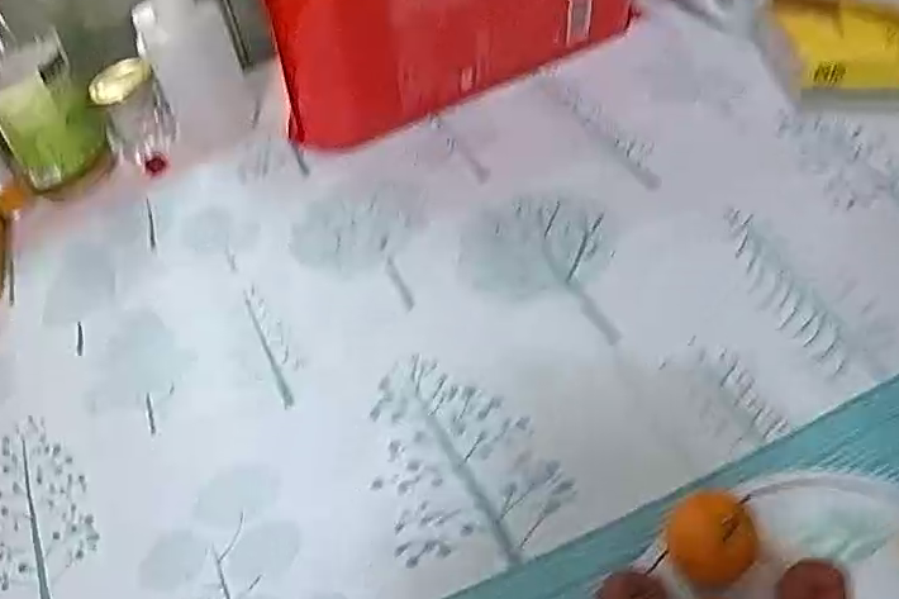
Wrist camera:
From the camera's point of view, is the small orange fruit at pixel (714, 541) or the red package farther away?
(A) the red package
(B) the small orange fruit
A

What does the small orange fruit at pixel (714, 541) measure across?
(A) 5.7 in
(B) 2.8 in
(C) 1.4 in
C

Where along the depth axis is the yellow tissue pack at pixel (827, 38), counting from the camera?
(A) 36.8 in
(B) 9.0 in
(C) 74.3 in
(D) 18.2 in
D

